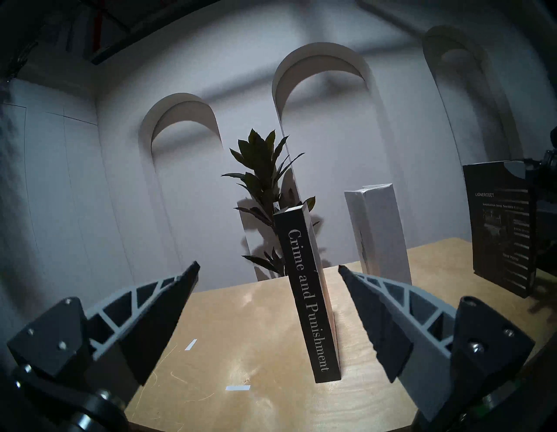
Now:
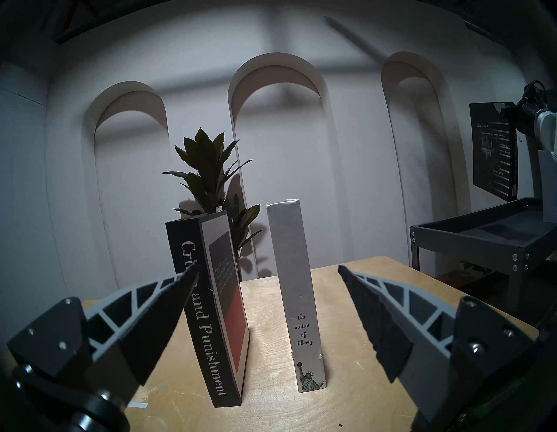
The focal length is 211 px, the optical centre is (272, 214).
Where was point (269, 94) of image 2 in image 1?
[312, 85]
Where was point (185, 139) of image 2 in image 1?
[240, 142]
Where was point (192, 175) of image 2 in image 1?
[249, 174]
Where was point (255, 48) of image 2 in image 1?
[292, 42]
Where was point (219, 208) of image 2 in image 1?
[276, 204]
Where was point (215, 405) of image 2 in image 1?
[317, 381]
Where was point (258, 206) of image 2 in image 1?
[313, 199]
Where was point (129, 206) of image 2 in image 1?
[191, 209]
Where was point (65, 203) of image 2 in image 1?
[131, 212]
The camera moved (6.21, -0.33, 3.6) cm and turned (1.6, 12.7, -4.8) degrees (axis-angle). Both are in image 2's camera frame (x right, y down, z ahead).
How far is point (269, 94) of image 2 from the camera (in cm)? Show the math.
In image 1: (312, 85)
Lens distortion: too large to triangulate
Estimated depth ≈ 175.9 cm
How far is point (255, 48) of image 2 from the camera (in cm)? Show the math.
In image 1: (292, 42)
Lens distortion: too large to triangulate
Estimated depth ≈ 154.7 cm
